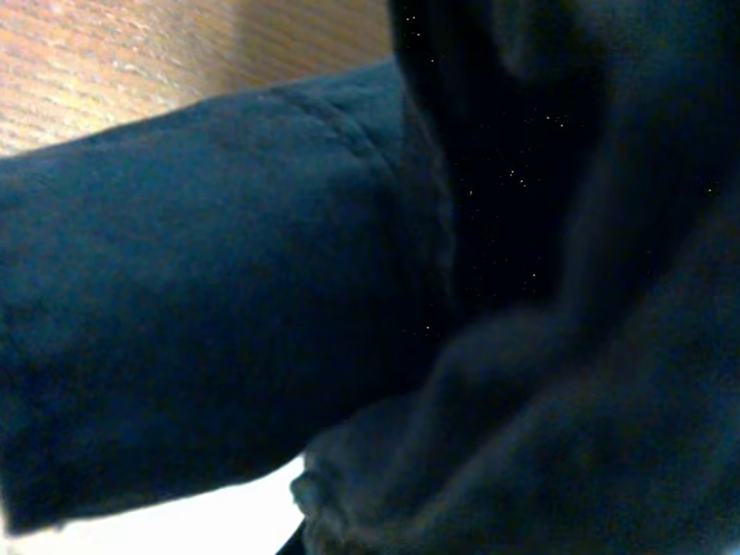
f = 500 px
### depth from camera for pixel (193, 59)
14.6 centimetres

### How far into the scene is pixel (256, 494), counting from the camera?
18.0 centimetres

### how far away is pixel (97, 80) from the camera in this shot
14.2 centimetres

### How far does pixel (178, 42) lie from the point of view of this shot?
14.4 centimetres

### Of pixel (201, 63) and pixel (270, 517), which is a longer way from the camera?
Pixel (270, 517)

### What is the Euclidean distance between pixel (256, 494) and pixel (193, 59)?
14.4 centimetres

